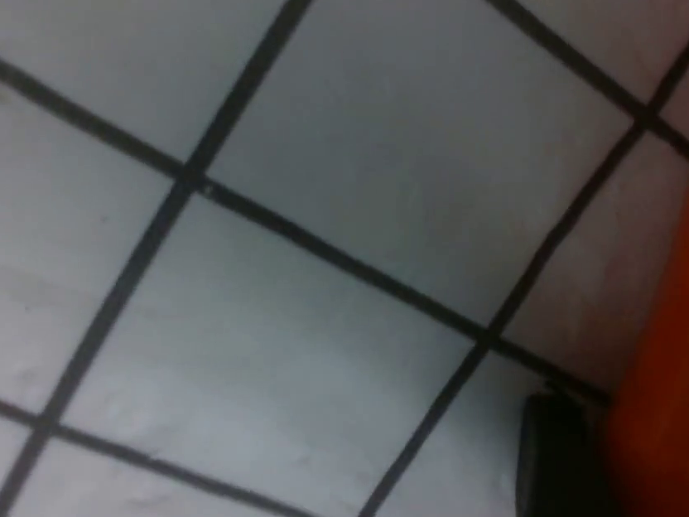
Seen from the camera, which is farther off, pixel (391,407) or pixel (203,102)? Answer: pixel (391,407)
pixel (316,231) further than 0.16 m from cam
Write 1 for yes and 0 for no. Answer: 0
What is the depth value of pixel (292,16) in m? Answer: 0.090
Which of these is closer to the viewer: pixel (387,410) or pixel (657,380)? Answer: pixel (657,380)
Looking at this photo, what's the depth of pixel (142,202) in m? Answer: 0.095
